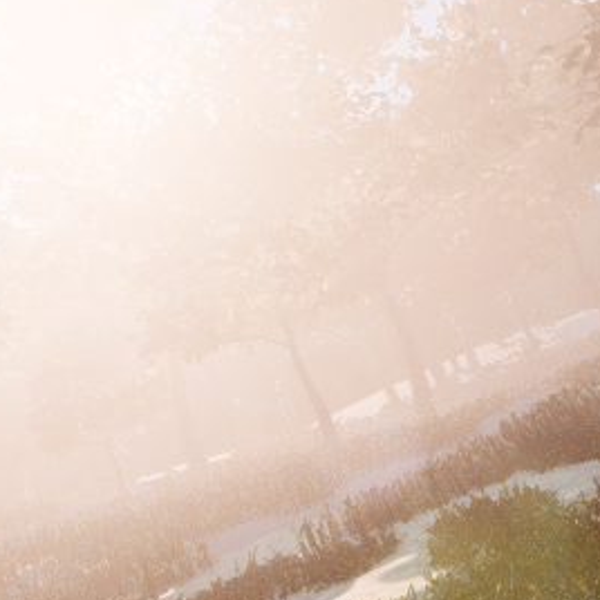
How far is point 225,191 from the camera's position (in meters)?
44.5

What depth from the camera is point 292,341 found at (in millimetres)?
45400

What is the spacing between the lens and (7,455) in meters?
69.7

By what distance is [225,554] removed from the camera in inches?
1045

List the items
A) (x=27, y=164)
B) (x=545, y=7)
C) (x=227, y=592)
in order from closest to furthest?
(x=227, y=592) < (x=27, y=164) < (x=545, y=7)

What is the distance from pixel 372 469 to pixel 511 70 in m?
28.7

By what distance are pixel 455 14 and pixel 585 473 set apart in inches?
2405

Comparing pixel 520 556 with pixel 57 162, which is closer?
pixel 520 556

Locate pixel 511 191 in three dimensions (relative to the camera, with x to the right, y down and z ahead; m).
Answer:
(17.14, -8.57, 59.42)

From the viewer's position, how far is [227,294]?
39765 mm

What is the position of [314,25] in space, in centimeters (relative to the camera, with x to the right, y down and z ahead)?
(96, -1878, 5168)

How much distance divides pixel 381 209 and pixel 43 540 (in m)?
25.7

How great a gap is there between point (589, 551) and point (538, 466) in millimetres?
8849

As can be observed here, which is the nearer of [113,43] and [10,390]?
[113,43]

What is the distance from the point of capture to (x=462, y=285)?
69552mm

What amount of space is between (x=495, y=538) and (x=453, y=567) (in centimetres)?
126

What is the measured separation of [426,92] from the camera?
48.6 metres

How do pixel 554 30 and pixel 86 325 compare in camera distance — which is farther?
pixel 554 30

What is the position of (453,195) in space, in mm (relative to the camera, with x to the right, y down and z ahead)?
(10785, -7131, 51566)

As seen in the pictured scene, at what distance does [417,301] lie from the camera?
7358 cm

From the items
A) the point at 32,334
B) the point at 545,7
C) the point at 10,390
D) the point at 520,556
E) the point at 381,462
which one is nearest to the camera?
the point at 520,556

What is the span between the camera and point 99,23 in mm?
52095

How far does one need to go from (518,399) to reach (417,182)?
16.2m
